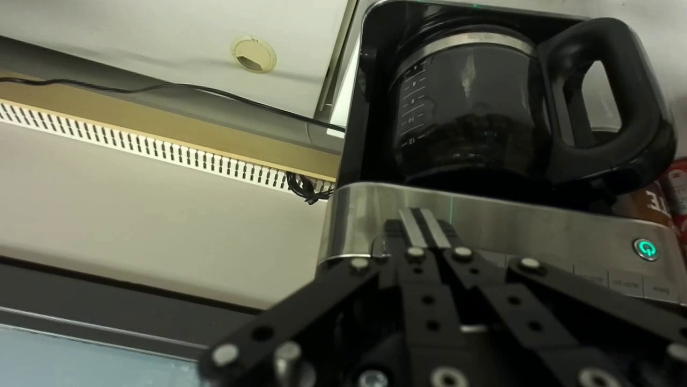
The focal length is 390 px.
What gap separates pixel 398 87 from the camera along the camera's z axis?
1.071 ft

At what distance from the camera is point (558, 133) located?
0.844 feet

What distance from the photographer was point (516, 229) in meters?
0.200

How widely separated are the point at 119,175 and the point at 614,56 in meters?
0.629

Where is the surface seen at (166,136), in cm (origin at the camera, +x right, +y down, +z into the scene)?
(-26.6, -8.8, 59.0)

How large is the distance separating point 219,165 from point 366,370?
0.578m

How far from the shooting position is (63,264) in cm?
51.6

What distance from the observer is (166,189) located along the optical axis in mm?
608

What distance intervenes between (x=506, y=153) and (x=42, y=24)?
30.37 inches

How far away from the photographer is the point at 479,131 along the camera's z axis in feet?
0.889

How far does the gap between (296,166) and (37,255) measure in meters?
0.363

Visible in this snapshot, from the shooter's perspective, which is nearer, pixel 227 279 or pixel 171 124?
pixel 227 279

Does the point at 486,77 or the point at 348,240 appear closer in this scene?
the point at 348,240

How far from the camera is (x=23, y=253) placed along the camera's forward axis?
0.513 meters

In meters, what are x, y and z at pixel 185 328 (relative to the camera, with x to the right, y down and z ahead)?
(-0.202, 0.170, 0.503)

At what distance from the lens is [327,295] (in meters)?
0.107

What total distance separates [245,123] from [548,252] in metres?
0.589

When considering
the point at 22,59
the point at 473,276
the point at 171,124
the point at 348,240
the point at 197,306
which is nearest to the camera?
the point at 473,276

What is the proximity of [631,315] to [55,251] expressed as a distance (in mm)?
624

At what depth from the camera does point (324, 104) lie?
678 millimetres

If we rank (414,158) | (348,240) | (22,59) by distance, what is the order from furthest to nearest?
(22,59)
(414,158)
(348,240)

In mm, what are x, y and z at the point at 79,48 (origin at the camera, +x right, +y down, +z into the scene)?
(-458, -254, 683)

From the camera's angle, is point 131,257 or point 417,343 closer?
point 417,343
